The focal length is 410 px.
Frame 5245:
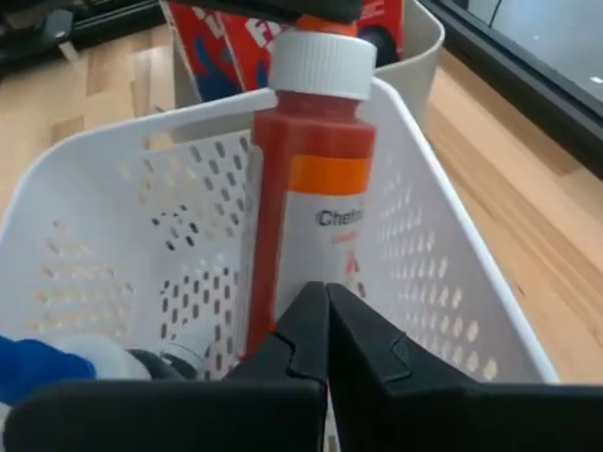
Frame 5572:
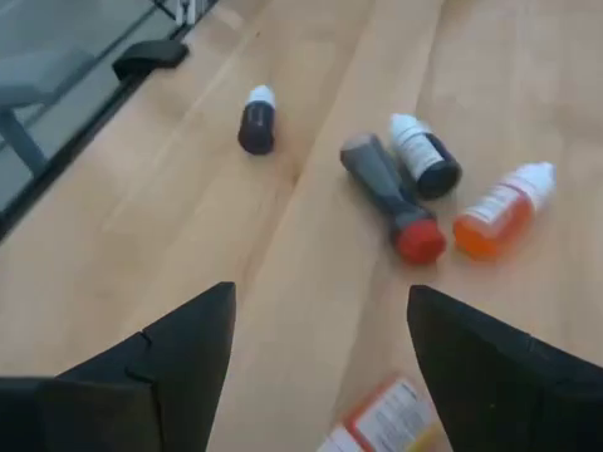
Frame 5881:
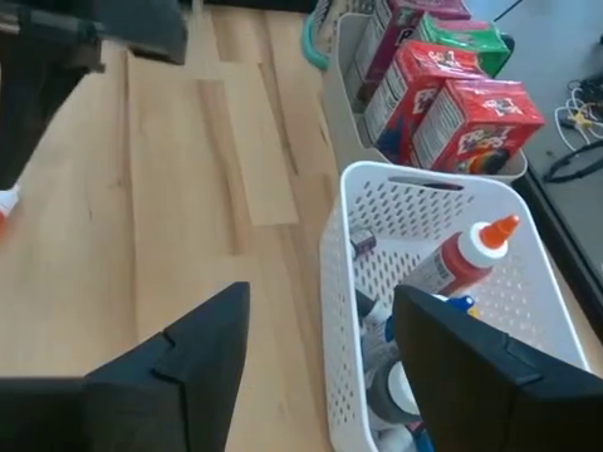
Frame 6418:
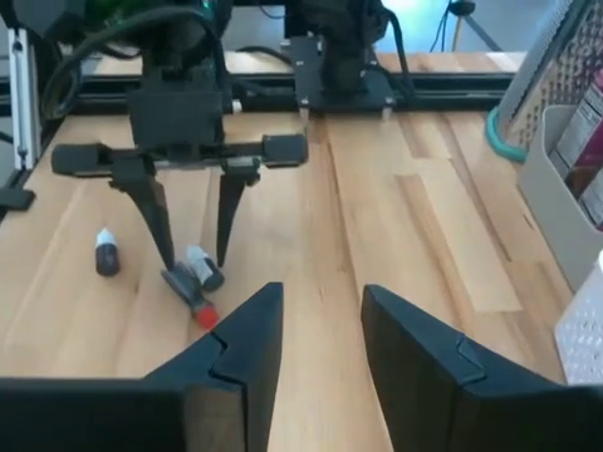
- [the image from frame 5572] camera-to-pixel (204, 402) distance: 0.081 meters
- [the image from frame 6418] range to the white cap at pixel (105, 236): 0.359 meters
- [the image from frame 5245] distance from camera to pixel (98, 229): 0.175 meters
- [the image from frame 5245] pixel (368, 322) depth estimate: 0.080 meters
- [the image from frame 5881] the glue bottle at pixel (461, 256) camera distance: 0.270 meters
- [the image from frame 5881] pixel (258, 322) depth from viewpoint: 0.298 meters
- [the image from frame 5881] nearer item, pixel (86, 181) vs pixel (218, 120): Pixel (86, 181)
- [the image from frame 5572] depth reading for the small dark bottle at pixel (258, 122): 0.217 meters
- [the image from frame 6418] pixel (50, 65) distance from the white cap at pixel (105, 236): 0.257 meters
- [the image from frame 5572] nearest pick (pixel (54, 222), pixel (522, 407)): Pixel (522, 407)
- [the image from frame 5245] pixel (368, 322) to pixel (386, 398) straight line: 0.026 meters
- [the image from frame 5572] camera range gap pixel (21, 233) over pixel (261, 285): 0.051 meters
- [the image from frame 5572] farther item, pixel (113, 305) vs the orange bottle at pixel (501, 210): Pixel (113, 305)
